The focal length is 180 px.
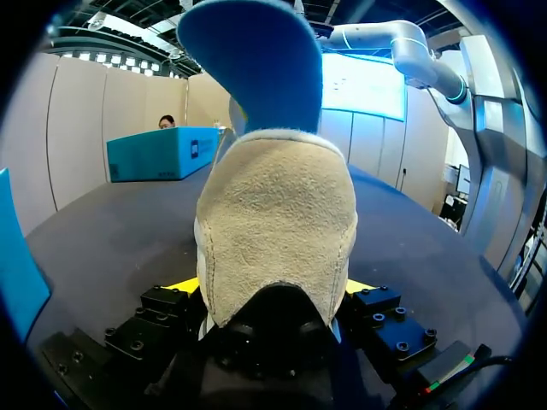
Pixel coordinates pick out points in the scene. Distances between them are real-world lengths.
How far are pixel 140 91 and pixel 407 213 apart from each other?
2.88 metres

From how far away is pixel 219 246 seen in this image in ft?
0.24

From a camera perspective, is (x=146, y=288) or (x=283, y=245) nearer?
(x=283, y=245)

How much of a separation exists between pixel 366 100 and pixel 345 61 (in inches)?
17.93

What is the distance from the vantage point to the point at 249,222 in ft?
0.23

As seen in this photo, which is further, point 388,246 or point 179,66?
point 179,66

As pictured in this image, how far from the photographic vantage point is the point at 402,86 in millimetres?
1045

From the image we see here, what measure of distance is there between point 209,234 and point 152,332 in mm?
51

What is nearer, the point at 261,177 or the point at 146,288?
the point at 261,177

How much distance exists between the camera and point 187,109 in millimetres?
2325

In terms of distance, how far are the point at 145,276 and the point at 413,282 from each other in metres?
0.27

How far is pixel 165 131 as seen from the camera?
0.37m

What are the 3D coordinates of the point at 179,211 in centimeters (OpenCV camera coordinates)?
(-14.9, 0.3, 26.5)

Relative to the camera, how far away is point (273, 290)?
2.56 inches

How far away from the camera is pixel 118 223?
210mm

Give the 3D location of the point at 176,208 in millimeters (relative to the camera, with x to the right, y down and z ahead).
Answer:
(-160, -1, 273)

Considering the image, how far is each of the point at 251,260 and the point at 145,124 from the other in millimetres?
2740

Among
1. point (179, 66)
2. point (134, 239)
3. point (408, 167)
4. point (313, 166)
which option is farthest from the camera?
point (179, 66)

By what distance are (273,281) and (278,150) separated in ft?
0.17

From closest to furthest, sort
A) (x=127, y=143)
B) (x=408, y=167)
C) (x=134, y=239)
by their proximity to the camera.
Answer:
(x=134, y=239) → (x=127, y=143) → (x=408, y=167)

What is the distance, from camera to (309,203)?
70mm

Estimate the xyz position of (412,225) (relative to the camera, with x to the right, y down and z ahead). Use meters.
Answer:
(0.257, 0.031, 0.257)

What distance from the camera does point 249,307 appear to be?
0.06 m
